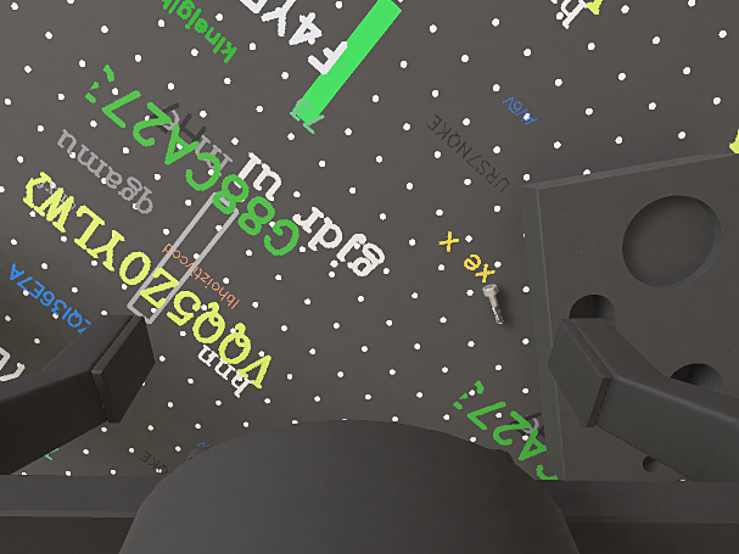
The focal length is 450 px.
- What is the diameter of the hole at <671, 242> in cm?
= 4
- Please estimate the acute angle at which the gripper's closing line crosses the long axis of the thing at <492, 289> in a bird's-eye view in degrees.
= 69
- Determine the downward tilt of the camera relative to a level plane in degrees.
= 76
